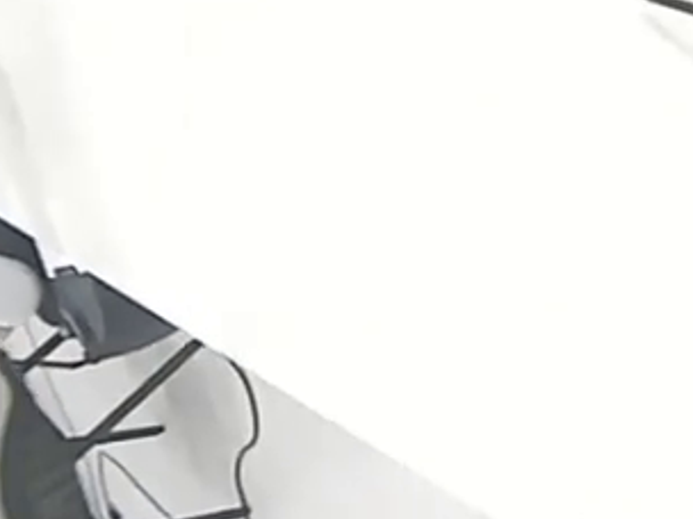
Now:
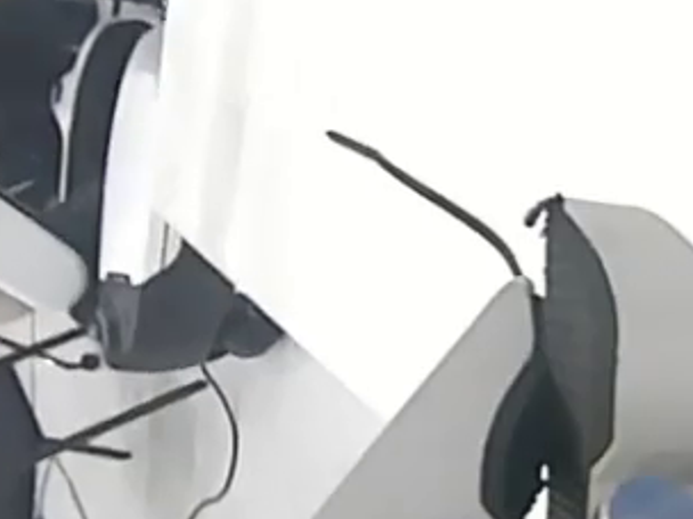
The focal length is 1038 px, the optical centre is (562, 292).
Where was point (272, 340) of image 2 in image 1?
hidden
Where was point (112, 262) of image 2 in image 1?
[57, 252]
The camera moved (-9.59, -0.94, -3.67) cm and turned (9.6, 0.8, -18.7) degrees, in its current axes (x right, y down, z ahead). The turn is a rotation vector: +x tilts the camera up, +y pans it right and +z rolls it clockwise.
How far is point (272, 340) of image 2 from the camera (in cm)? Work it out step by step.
Match in image 1: hidden, so can't triangulate
Estimated depth ≈ 223.3 cm
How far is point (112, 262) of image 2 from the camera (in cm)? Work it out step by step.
Match in image 1: (57, 252)
Lens distortion: too large to triangulate
Estimated depth ≈ 195.0 cm
